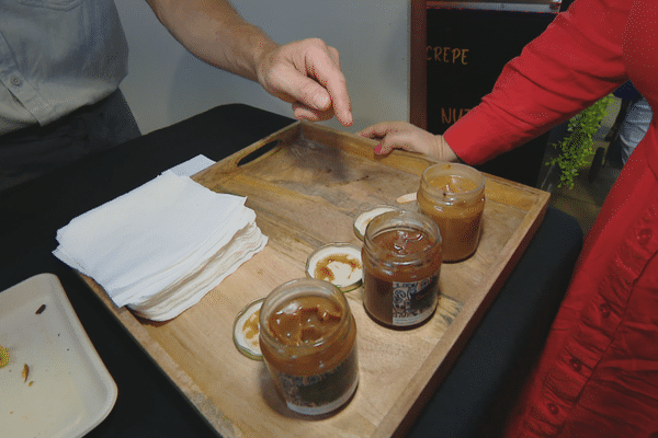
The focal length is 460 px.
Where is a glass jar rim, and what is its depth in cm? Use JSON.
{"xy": [303, 291], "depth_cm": 33.1}
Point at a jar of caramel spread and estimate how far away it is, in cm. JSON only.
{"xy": [309, 345], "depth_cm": 28.3}
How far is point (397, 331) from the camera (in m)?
0.363
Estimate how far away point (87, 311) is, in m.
0.423
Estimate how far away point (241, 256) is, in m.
0.435
